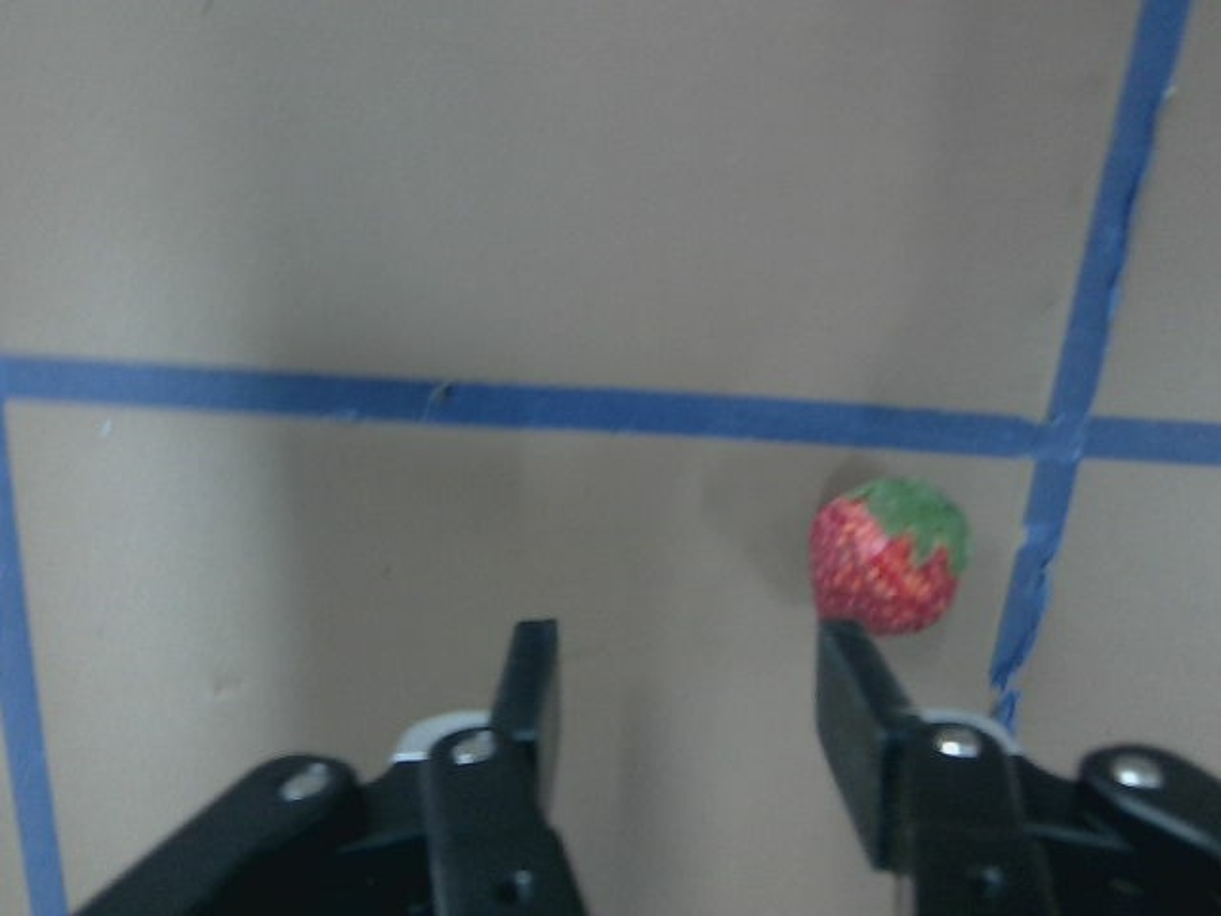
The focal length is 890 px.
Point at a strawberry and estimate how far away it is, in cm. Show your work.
Position in the image: (888, 542)
Opposite edges: (809, 556), (968, 556)
Size in the image = 968 − 809 = 159 px
True size ≈ 3.3 cm
Depth = focal length × true size / size in the image = 890 × 3.3 / 159 = 18.5 cm
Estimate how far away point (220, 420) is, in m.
0.195
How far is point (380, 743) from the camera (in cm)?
21.7
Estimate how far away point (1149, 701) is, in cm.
21.8
